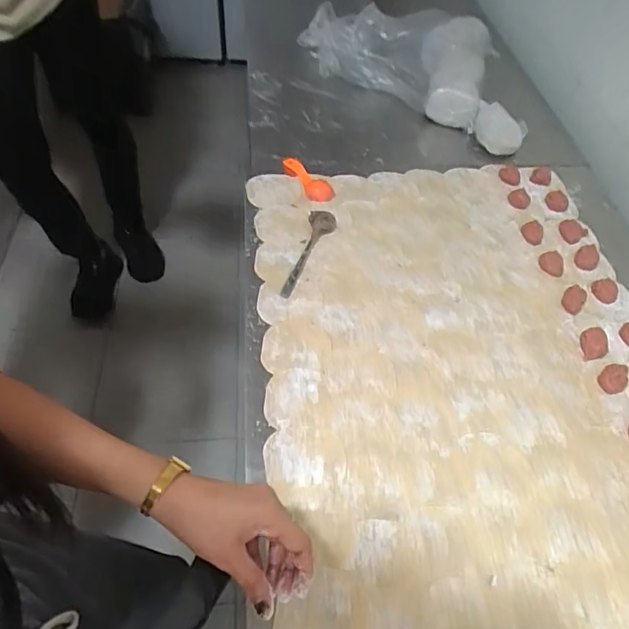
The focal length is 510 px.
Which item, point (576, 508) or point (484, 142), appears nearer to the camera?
point (576, 508)

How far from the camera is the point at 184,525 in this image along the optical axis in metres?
0.387

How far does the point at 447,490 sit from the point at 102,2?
6.163ft

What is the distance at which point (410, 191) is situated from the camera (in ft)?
2.591

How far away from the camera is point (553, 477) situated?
537 millimetres

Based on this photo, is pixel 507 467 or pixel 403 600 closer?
pixel 403 600

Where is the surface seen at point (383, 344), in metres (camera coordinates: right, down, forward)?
(0.085, 0.038, 0.628)

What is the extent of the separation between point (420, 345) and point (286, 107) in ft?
1.819

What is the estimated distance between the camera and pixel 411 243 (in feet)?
2.415

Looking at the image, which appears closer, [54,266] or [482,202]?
[482,202]

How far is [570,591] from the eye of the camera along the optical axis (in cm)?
47.0

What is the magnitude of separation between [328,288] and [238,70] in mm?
1711

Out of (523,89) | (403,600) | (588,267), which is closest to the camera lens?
(403,600)

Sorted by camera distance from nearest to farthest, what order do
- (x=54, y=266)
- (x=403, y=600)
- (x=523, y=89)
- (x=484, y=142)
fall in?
(x=403, y=600), (x=484, y=142), (x=523, y=89), (x=54, y=266)

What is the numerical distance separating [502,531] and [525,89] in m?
0.969

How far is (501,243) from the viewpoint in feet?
2.451

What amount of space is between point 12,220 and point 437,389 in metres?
1.442

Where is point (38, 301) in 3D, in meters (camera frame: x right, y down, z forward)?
(-0.906, -0.043, 1.663)

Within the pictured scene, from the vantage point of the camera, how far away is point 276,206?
78.0cm

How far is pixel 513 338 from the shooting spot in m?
0.648

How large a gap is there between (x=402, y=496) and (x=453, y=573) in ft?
0.264

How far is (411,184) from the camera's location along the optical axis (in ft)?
2.621

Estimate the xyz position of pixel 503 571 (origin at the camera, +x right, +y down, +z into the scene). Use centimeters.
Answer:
(17.7, 24.1, 47.6)
